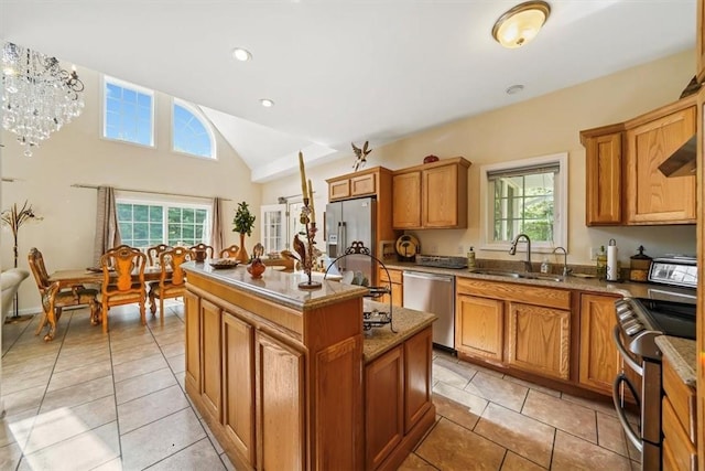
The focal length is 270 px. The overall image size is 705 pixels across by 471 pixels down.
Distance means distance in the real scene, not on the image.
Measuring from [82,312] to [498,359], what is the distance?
19.4ft

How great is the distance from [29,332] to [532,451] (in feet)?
18.0

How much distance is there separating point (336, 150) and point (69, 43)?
317cm

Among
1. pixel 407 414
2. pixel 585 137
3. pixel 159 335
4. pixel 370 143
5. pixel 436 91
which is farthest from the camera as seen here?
pixel 370 143

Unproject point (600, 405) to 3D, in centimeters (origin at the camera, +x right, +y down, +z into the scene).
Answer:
(188, 128, 203)

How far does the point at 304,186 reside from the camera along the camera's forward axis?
116 cm

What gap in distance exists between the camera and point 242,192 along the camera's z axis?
6.72 meters

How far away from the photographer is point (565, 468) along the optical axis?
148 centimetres

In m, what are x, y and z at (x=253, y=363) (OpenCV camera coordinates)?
(-0.48, 0.62, 1.31)

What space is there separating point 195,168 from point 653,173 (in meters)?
6.99

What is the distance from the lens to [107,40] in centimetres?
194

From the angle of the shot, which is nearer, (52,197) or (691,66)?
(691,66)

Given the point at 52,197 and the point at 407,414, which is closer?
the point at 407,414

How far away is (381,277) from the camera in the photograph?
3426 mm

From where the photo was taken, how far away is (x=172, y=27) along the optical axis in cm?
184

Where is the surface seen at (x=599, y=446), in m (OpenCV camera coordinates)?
(1.50, 1.28, 1.63)

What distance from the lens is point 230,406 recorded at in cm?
152

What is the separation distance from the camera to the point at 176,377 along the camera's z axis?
7.86 feet

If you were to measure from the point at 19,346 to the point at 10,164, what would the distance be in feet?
10.0

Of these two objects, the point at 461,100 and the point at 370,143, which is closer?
the point at 461,100

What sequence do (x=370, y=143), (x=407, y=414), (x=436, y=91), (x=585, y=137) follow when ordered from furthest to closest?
(x=370, y=143) → (x=436, y=91) → (x=585, y=137) → (x=407, y=414)

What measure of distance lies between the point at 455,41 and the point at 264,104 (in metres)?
1.97

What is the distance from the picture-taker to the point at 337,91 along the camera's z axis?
2730 mm
